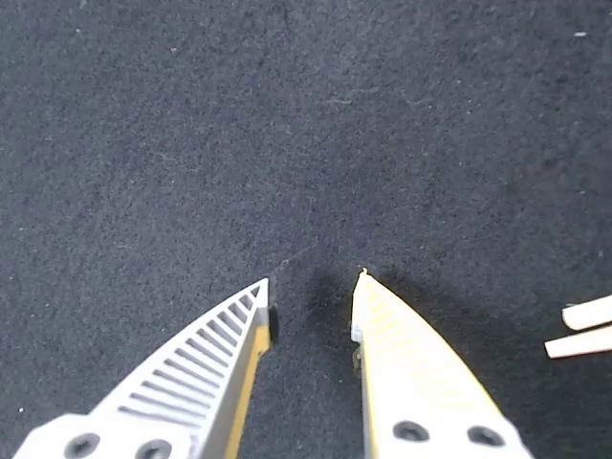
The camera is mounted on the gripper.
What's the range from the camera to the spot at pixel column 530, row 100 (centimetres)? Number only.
11.9
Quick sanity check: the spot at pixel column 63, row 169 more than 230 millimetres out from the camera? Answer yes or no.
No
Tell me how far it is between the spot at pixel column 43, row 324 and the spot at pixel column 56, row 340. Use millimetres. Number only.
8
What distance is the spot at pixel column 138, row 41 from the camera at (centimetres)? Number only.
14.9
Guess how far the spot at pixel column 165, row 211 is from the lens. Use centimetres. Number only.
14.5
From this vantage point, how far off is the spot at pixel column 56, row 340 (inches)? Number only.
6.0
